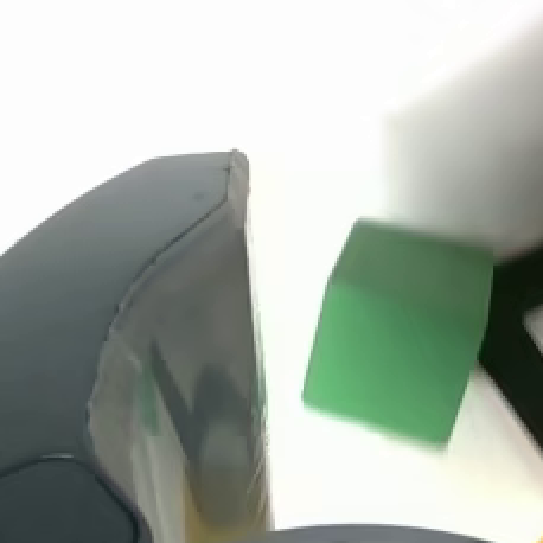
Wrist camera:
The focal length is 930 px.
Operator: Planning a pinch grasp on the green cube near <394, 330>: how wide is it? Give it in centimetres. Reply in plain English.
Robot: About 3.9 cm.
